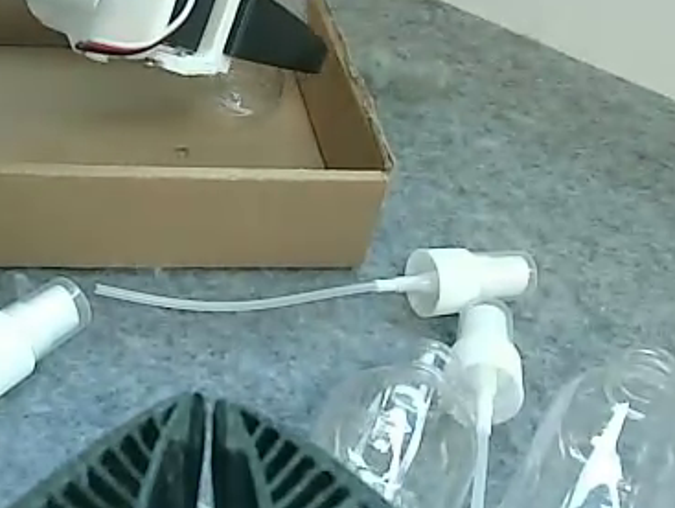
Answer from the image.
Operator: Report the point-to-point distance between the spot at pixel <118, 319> and the box at <140, 208>. (in mm) Answer in a sentence.
Robot: distance from the spot at pixel <118, 319> to the box at <140, 208> is roughly 36 millimeters
Operator: need distance the spot at pixel <484, 242> to the spot at pixel <120, 91>
(in mm) Answer in a sentence.
Robot: Measured in 3D, the distance from the spot at pixel <484, 242> to the spot at pixel <120, 91> is 164 millimeters.
Operator: how far away is the box at <140, 208> from the camera in this shot
(in mm) Answer in a sentence.
Robot: The box at <140, 208> has a depth from the camera of 252 millimeters.
